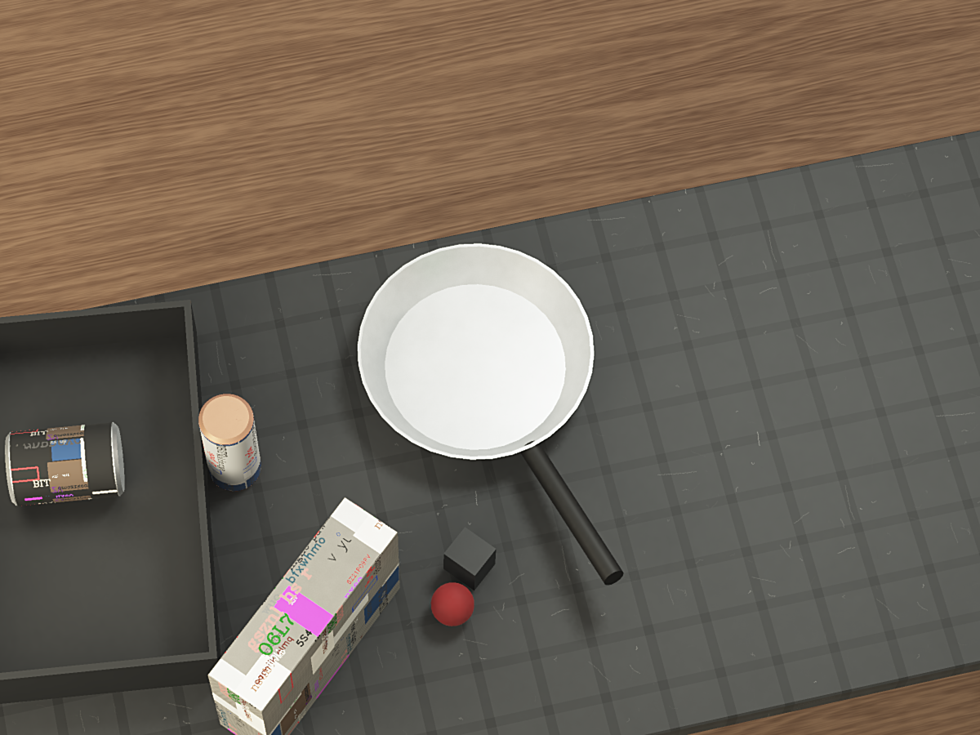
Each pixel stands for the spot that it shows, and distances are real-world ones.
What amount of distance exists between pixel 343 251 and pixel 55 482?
1.04 meters

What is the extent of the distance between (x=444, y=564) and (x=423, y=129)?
45.34 inches

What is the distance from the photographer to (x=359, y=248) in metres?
3.67

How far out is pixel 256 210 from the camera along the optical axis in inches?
145.30

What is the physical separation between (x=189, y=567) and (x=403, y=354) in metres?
0.31

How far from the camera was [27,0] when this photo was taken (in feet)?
12.52

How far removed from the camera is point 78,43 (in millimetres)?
3789

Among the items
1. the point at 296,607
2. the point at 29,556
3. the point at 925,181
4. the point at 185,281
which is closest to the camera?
the point at 296,607

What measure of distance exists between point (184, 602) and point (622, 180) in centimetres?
121.9

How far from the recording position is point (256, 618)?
2539 millimetres

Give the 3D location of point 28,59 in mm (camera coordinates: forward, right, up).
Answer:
(3778, -637, 426)

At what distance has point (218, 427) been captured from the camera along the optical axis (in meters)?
2.65

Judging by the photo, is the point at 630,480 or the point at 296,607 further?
the point at 630,480

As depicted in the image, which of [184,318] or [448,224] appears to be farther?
[448,224]

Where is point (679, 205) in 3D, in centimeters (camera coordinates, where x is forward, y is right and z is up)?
(290.1, 20.0, 17.2)

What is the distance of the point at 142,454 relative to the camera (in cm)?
277.3

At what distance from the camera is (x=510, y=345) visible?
2.83 meters
